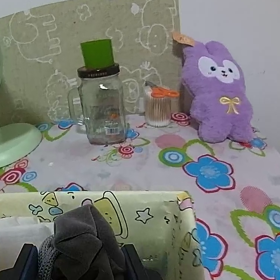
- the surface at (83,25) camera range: 44.5 cm
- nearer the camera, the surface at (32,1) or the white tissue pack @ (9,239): the white tissue pack @ (9,239)
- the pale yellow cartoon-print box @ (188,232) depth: 13.6 cm
